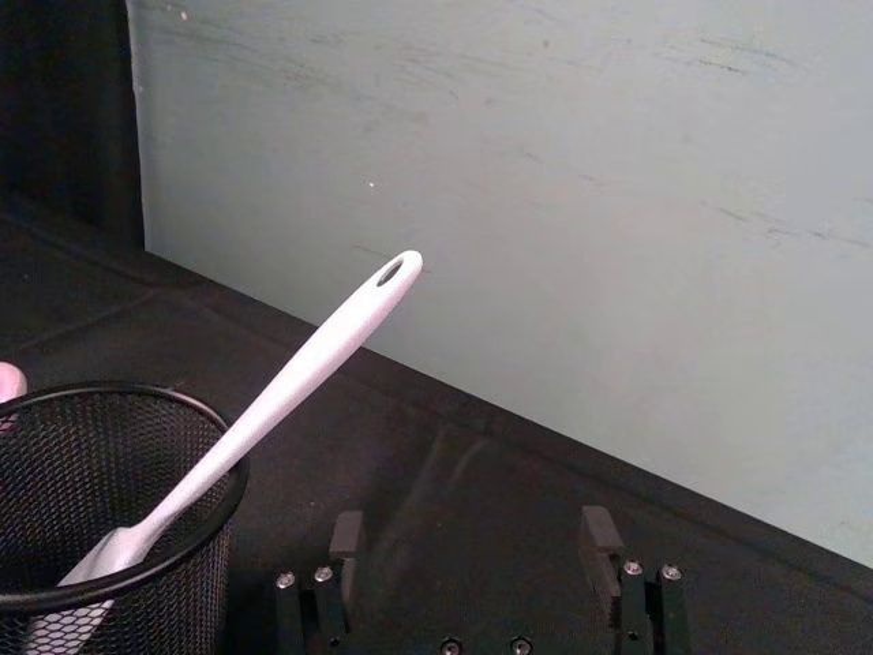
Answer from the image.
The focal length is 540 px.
How long would the handle seen at 341,335 be if I held it up to a ruler? Answer in inches. Round it. Answer in JSON.
Answer: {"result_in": 5}
